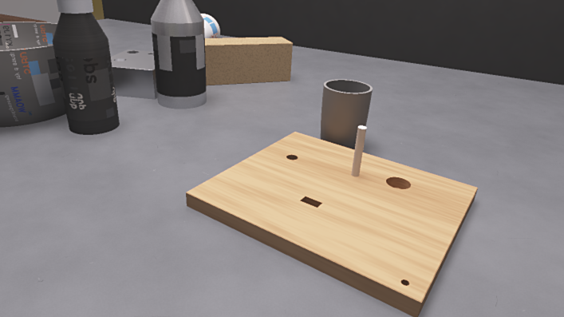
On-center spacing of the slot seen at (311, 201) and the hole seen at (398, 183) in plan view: 3 in
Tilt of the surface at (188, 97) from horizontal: 89 deg
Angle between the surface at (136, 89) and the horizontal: 90 deg
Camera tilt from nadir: 63 deg
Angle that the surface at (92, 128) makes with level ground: 90 deg
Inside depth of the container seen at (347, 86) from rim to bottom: 2 in
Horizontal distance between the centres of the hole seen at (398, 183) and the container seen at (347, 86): 4 in
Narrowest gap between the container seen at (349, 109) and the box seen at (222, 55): 8 in
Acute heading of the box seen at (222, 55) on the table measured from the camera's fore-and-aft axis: 68 deg
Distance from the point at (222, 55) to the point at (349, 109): 10 in
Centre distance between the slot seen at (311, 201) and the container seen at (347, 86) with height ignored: 5 in
